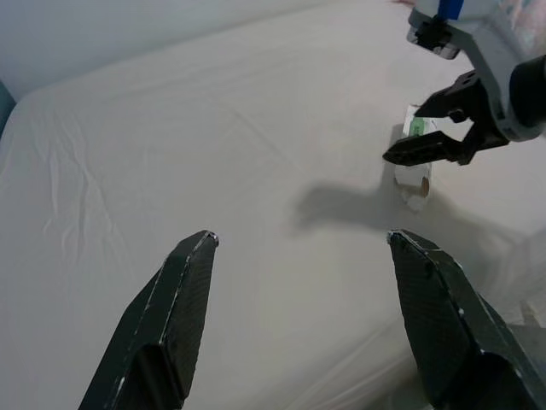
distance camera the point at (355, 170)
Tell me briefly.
I'd estimate 0.41 m.
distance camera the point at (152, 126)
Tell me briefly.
The point at (152, 126) sits about 0.57 m away.
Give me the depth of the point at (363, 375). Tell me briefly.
Around 0.29 m.
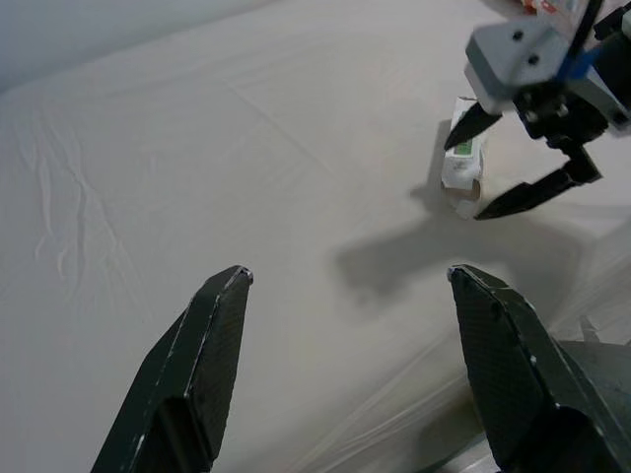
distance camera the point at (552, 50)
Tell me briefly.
I'd estimate 0.23 m.
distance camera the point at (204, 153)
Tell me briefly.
The point at (204, 153) sits about 0.49 m away.
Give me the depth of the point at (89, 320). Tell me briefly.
Around 0.34 m.
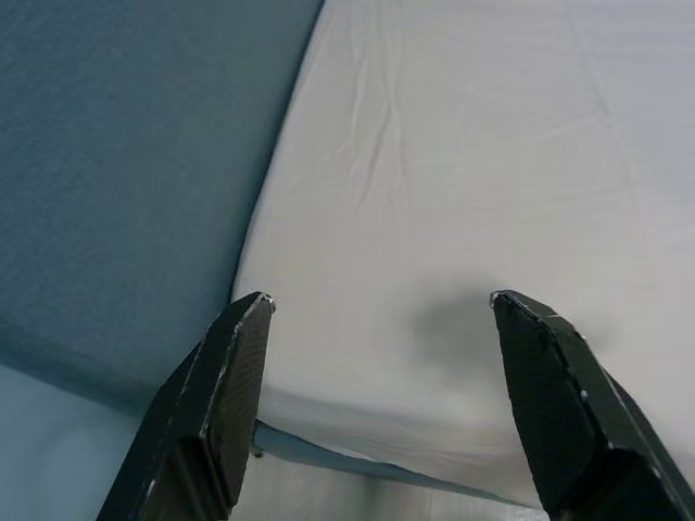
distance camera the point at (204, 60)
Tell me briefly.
I'd estimate 0.40 m.
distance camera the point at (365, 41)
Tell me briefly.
The point at (365, 41) sits about 0.66 m away.
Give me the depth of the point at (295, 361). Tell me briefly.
Around 0.42 m.
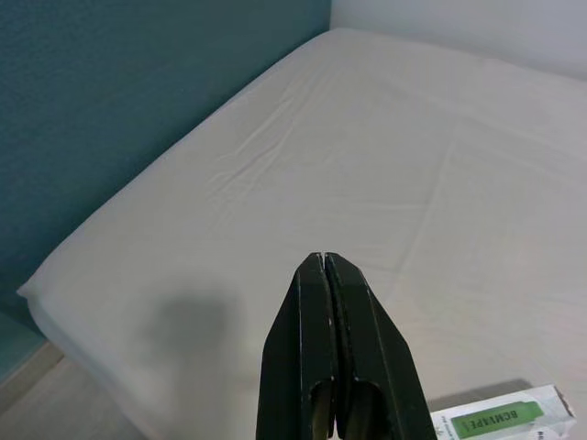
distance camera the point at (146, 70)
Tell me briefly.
I'd estimate 0.53 m.
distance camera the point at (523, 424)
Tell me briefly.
The point at (523, 424) sits about 0.30 m away.
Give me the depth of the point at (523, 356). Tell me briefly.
Around 0.36 m.
